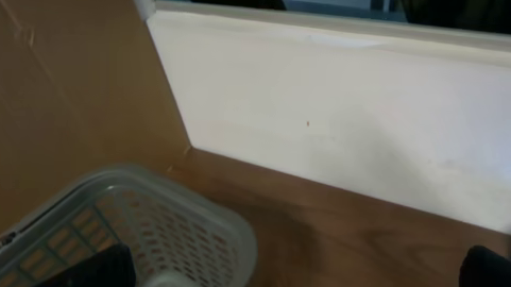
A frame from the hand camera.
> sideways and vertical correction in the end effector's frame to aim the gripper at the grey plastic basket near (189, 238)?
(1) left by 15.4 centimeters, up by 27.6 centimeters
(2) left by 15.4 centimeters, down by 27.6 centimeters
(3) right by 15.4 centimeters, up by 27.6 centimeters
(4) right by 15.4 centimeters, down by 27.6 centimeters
2
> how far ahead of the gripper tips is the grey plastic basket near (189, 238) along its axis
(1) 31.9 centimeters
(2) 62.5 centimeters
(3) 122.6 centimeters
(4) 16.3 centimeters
1
